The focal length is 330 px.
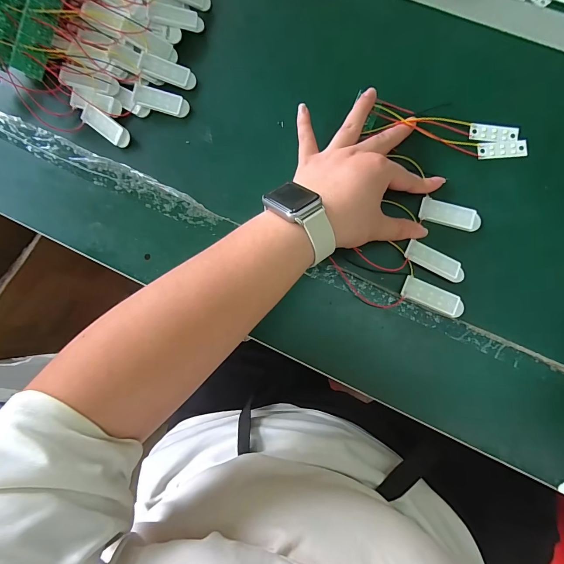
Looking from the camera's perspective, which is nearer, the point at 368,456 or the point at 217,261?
the point at 217,261

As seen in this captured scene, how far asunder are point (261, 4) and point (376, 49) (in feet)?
0.457

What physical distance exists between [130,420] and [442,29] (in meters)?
0.468

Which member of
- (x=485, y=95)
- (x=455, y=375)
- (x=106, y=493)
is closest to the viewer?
(x=106, y=493)

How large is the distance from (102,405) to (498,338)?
12.92 inches

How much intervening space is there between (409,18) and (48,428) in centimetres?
47.9

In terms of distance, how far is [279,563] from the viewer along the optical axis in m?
0.202

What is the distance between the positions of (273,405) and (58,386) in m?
0.261

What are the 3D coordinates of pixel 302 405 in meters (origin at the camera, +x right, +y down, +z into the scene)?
(0.026, 0.157, 0.417)

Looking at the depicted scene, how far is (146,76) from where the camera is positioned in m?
0.352

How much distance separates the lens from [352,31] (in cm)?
35.5

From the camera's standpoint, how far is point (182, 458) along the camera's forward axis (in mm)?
379

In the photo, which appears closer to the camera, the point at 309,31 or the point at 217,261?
the point at 217,261

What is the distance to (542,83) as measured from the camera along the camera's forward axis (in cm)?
33.0

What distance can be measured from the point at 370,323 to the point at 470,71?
27.9 cm

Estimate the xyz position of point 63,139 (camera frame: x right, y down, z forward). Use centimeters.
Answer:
(-24.2, -15.8, 36.5)

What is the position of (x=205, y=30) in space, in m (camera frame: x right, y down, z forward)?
(-0.086, -0.283, 0.370)

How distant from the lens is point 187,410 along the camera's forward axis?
44.8 cm

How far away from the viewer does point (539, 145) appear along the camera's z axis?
12.70 inches

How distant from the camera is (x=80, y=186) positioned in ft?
1.153

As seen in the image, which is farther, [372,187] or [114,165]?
[114,165]

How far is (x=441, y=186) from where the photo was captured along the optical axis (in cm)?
32.1

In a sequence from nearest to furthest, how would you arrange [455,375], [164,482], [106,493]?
[106,493], [455,375], [164,482]
